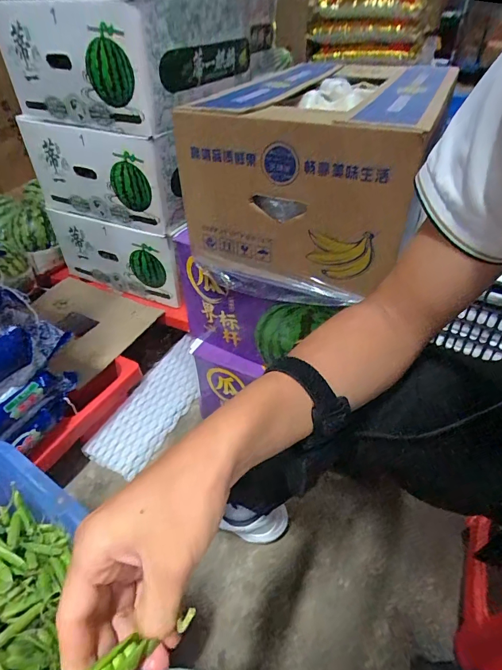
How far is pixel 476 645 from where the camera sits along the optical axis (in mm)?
584

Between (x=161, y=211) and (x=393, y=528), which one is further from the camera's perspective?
(x=161, y=211)

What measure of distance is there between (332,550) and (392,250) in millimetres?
588

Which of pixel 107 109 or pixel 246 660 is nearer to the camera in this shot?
pixel 246 660

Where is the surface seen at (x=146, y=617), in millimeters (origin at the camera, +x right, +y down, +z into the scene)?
(-54, 146, 201)

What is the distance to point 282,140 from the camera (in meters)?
0.469

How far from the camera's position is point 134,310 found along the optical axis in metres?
1.143

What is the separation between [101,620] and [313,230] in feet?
1.491

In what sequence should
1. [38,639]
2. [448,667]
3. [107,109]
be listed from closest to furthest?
[38,639] → [448,667] → [107,109]

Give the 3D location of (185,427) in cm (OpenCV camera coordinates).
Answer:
(-16.6, 23.6, 98.9)

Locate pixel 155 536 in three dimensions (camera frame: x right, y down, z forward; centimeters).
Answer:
(-5.2, 11.0, 21.2)

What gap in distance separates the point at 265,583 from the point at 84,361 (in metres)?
0.651

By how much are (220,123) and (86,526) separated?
1.551 ft

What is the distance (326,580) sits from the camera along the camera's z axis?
2.375ft

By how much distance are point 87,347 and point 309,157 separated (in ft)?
2.557

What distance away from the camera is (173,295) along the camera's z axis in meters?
1.109

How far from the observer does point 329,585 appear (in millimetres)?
719

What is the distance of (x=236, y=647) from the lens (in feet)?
2.134

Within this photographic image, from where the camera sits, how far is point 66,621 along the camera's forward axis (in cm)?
20.4

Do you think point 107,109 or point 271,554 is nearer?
point 271,554

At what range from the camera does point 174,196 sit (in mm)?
997

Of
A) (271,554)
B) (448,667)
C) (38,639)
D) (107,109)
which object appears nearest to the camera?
(38,639)

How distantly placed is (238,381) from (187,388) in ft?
0.998
